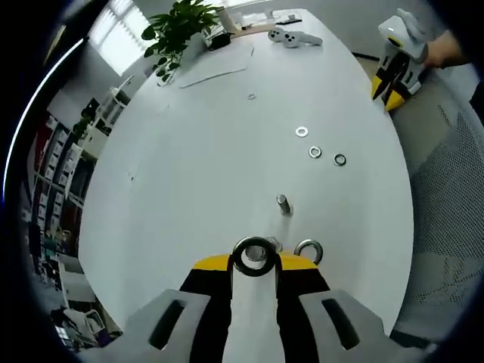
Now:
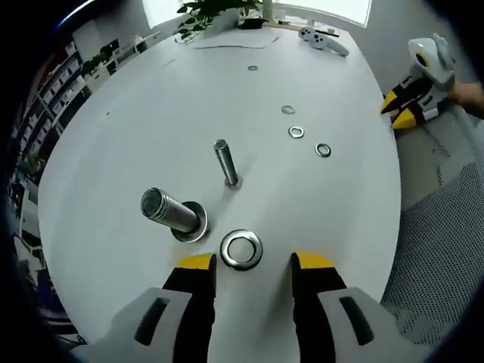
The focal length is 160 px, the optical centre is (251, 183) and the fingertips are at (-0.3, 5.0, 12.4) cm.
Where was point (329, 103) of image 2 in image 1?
[329, 109]
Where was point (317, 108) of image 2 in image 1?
[322, 120]
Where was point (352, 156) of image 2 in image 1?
[362, 156]
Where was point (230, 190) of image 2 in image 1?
[286, 217]
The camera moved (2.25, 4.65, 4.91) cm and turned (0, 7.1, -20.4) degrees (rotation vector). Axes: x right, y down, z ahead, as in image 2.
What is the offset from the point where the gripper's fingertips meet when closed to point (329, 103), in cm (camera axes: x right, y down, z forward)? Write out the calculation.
Same point in image 1: (329, 109)
Lens distortion: too large to triangulate
Depth by eye ≈ 20.6 cm
Right of the camera ≈ 12.3 cm
Down from the camera ≈ -12.7 cm
From the fingertips = (right, down, depth) − fingertips = (12.3, -12.7, 20.6) − (-0.3, 5.0, 12.4) = (12.6, -17.7, 8.2) cm
Between the fingers? no
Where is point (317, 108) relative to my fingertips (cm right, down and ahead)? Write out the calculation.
Same point in image 1: (322, 120)
Lens distortion: too large to triangulate
Depth by eye ≈ 19.9 cm
Right of the camera ≈ 9.6 cm
Down from the camera ≈ -10.9 cm
From the fingertips = (right, down, depth) − fingertips = (9.6, -10.9, 19.9) − (-0.3, 5.0, 12.4) = (9.9, -15.9, 7.5) cm
Between the fingers? no
